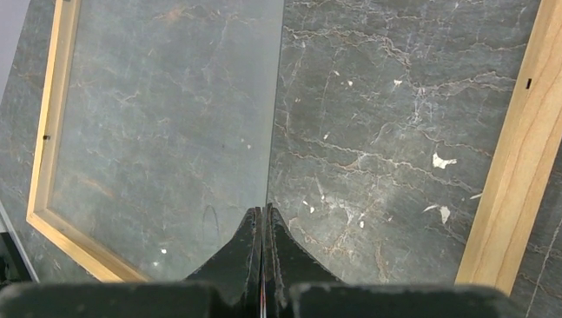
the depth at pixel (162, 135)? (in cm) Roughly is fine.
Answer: Pixel (162, 135) sits about 30 cm away.
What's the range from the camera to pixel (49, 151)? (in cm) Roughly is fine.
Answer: Somewhere near 39 cm.
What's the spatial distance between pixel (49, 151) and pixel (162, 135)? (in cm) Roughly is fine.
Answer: About 18 cm.
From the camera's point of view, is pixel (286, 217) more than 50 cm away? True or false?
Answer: false
